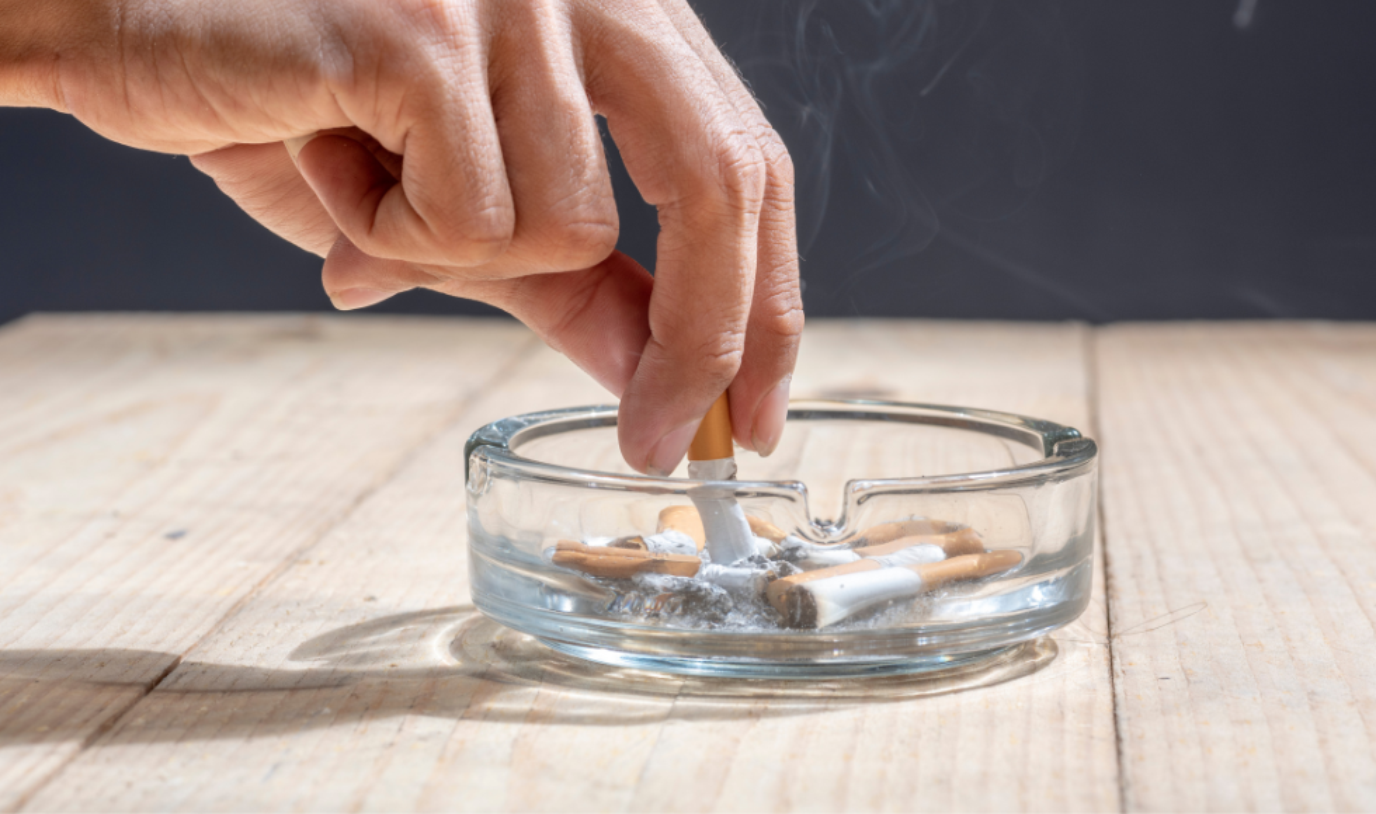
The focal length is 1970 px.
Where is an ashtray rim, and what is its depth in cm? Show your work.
Pixel: (986, 421)
Edge pixels: (464, 449), (1093, 444)
Size in pixels = √((1093 - 464)² + (449 - 444)²) = 629 px
Actual size ≈ 11.5 cm
Depth = focal length × actual size / size in pixels = 1970 × 11.5 / 629 = 36.0 cm
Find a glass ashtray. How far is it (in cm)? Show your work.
Pixel: (819, 552)
Edge pixels: (471, 546), (1088, 535)
Size in pixels = √((1088 - 471)² + (546 - 535)²) = 617 px
Actual size ≈ 10.1 cm
Depth = focal length × actual size / size in pixels = 1970 × 10.1 / 617 = 32.2 cm
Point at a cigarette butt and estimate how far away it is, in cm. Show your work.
Pixel: (874, 587)
Edge pixels: (770, 604), (1020, 559)
Size in pixels = √((1020 - 770)² + (604 - 559)²) = 254 px
Actual size ≈ 4.1 cm
Depth = focal length × actual size / size in pixels = 1970 × 4.1 / 254 = 31.8 cm
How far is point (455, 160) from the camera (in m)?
0.295
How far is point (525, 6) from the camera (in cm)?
29.6
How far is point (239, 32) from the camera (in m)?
0.294
